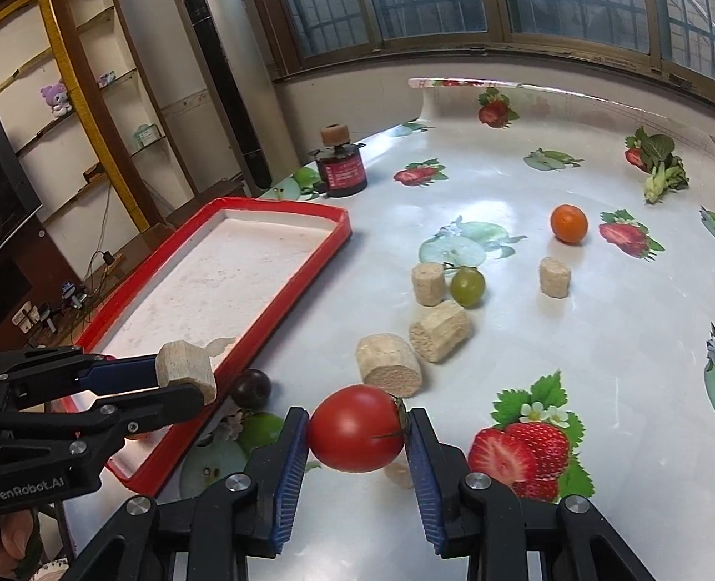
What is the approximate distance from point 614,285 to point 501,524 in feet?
0.81

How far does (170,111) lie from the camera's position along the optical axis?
1702 mm

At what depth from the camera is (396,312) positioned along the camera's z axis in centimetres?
25.4

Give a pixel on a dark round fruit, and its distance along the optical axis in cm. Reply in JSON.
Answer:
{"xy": [252, 389], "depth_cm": 20.5}

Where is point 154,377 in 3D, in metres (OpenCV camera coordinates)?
(-0.116, 0.047, 0.165)

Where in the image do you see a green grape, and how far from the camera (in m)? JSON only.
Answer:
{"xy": [467, 286], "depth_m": 0.233}

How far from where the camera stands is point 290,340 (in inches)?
10.15

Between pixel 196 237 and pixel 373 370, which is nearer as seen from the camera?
pixel 373 370

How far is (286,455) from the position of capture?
0.09m

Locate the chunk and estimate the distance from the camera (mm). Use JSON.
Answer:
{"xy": [182, 364], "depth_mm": 150}

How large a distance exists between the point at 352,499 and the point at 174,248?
1.137 feet

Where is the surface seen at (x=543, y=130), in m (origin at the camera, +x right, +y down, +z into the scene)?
(0.308, -0.277, 0.469)

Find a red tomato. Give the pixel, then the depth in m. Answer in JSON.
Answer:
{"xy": [355, 431], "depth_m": 0.104}

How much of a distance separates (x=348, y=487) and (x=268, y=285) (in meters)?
0.20

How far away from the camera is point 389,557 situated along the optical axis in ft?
0.42

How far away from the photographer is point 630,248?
24.7cm

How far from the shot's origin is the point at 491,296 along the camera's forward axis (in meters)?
0.24

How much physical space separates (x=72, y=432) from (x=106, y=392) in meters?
0.07

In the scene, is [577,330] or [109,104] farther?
[109,104]

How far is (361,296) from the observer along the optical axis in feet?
0.91

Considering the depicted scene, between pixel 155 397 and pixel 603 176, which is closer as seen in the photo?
pixel 155 397
